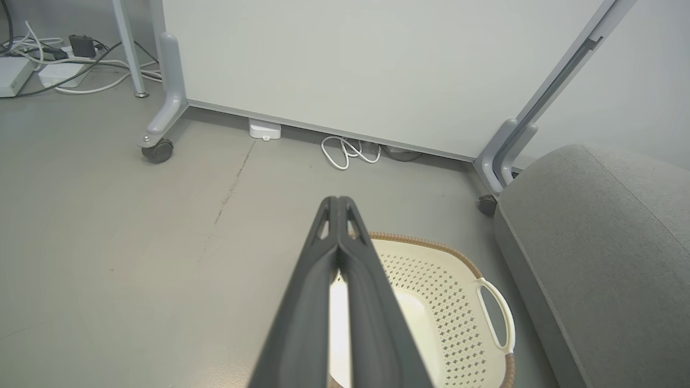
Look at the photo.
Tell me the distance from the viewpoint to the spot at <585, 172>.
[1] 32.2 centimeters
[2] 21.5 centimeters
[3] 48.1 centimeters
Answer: 3
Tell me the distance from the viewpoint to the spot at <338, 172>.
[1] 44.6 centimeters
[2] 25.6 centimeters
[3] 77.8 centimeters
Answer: 3
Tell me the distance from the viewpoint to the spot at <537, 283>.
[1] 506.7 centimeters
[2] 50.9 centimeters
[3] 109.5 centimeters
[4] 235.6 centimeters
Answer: 2
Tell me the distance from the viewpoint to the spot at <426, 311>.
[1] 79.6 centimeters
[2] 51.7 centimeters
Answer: 2
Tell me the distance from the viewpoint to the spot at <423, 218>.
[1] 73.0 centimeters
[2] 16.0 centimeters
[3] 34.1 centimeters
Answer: 1
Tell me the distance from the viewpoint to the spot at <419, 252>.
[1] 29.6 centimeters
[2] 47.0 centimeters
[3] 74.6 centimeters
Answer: 2
